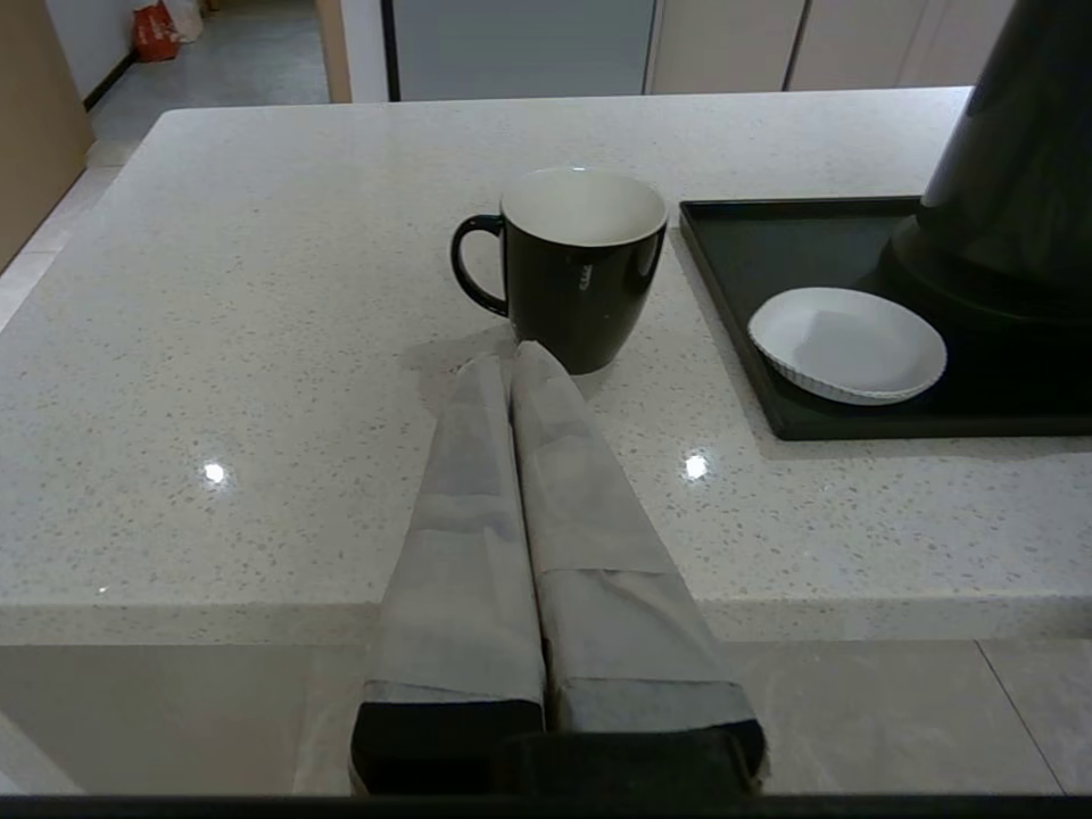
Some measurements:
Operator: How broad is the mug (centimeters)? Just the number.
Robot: 9.7
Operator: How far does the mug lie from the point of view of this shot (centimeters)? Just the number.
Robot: 38.5
